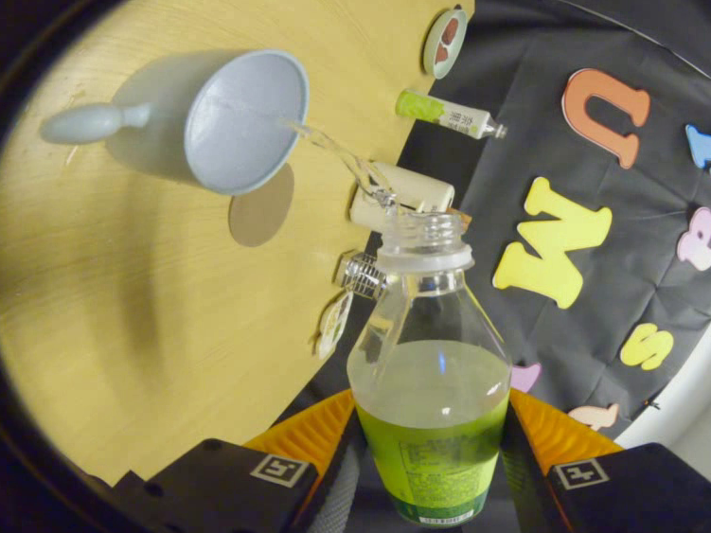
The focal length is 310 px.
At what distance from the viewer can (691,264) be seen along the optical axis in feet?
1.785

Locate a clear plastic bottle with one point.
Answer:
[431,365]

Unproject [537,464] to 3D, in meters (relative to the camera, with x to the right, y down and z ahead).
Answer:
(0.050, 0.072, 0.062)

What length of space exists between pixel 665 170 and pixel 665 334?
69.2 centimetres

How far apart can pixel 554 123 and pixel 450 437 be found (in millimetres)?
856

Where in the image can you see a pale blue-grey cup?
(241, 119)

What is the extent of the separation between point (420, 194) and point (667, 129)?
90.5 centimetres

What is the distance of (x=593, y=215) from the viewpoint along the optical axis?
2.101 feet

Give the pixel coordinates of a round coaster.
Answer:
(445,41)

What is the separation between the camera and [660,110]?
441 mm

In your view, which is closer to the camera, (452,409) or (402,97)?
(452,409)

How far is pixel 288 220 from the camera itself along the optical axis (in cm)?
43.4

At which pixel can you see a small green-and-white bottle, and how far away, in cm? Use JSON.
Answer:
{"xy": [448, 115], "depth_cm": 46.3}

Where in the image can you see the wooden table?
(137, 318)

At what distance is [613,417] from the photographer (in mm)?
764

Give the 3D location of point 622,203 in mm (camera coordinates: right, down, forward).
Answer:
(737, -219, 600)

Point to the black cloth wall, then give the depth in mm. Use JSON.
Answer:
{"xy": [582, 318], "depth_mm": 733}

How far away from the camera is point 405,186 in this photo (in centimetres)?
47.3

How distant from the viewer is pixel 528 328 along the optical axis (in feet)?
2.581

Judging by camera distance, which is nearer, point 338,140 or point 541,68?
point 338,140

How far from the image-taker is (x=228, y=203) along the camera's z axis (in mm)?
298

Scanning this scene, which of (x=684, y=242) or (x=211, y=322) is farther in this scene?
(x=684, y=242)

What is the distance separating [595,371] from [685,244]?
0.621m
